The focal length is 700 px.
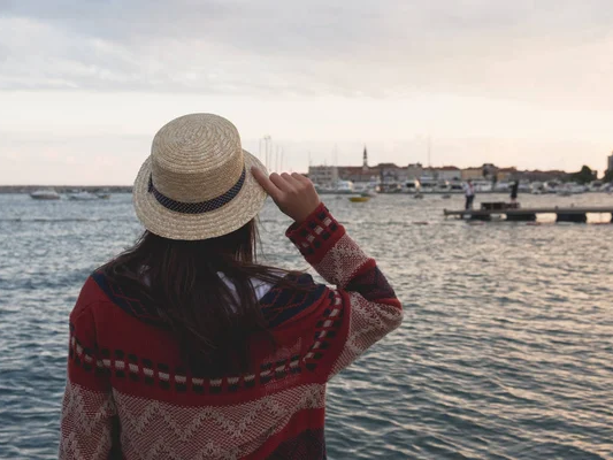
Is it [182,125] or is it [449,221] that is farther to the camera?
[449,221]

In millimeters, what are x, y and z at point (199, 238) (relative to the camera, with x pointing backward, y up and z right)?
(-1884, -23, -289)

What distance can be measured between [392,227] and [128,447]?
157ft

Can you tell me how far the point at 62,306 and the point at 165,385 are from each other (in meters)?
17.4

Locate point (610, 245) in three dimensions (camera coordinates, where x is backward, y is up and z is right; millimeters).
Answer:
(-32512, -721, 14091)

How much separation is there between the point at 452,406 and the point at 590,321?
22.5 ft

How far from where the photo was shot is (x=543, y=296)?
18.5m

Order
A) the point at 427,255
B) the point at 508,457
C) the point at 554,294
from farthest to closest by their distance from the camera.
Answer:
the point at 427,255 > the point at 554,294 > the point at 508,457

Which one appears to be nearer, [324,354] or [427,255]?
[324,354]

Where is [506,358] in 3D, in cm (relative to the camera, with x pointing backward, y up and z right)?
(-1196, -219, 342)

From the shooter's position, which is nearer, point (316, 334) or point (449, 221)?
point (316, 334)

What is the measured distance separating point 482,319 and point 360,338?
14037 millimetres

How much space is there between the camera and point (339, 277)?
2100mm

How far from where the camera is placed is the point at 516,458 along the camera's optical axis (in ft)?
25.7

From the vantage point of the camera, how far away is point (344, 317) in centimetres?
201

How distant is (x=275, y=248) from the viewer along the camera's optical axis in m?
34.8

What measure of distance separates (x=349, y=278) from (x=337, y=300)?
0.12m

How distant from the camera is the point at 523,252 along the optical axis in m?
29.9

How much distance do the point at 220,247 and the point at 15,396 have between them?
31.3 feet

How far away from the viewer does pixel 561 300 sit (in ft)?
58.1

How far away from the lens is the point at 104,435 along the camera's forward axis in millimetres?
2019

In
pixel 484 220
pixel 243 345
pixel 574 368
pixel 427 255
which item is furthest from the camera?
pixel 484 220

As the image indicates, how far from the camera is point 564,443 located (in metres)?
8.23
